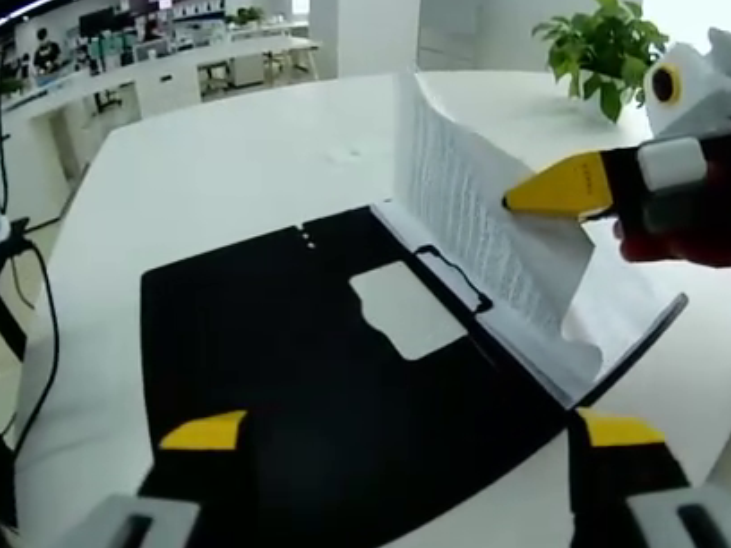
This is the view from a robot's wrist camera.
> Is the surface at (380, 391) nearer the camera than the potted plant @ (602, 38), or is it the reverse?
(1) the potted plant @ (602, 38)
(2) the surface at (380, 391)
2
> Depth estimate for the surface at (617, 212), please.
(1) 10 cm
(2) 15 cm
2
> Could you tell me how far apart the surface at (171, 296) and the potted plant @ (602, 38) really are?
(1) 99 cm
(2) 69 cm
1
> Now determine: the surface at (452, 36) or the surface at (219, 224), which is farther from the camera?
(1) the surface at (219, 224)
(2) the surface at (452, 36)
2
